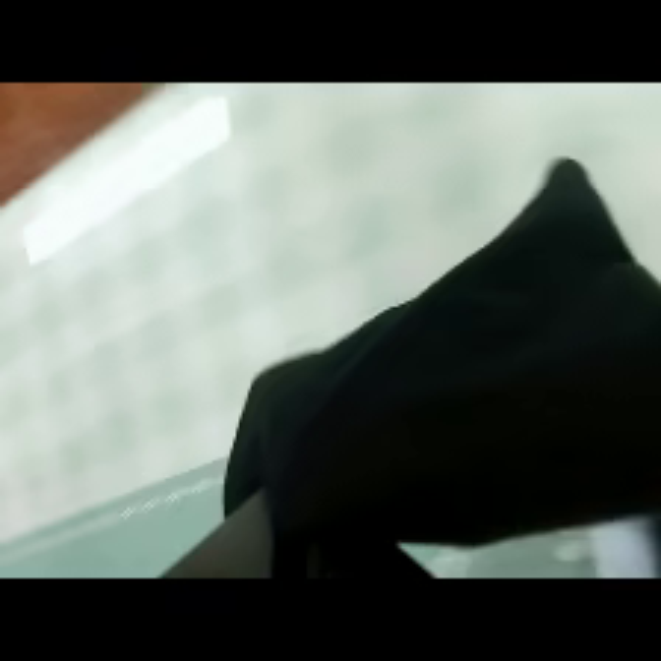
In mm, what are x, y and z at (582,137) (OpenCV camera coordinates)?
(208, -162, 477)

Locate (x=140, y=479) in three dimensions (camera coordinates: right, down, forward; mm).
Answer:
(-152, 117, 701)

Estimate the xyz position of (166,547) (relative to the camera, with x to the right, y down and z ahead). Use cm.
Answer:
(-12.1, 18.1, 67.9)

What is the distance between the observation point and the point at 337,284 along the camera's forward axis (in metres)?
0.581

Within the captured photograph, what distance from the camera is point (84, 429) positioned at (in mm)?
748

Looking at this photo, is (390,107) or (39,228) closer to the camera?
(390,107)

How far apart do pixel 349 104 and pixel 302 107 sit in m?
0.047

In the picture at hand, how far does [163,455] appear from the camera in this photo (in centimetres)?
68.5

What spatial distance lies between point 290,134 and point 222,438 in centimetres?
28.7

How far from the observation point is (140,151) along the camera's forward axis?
0.702 m

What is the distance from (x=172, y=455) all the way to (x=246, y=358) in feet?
0.434

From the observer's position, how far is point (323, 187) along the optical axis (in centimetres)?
59.0

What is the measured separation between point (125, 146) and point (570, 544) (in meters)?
0.564

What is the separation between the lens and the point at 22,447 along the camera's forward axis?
804 mm

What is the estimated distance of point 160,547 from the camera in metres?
0.684

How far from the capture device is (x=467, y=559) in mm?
515

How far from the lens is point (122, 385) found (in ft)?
2.356

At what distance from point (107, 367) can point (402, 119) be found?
0.394 metres

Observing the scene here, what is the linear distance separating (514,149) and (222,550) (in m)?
0.451
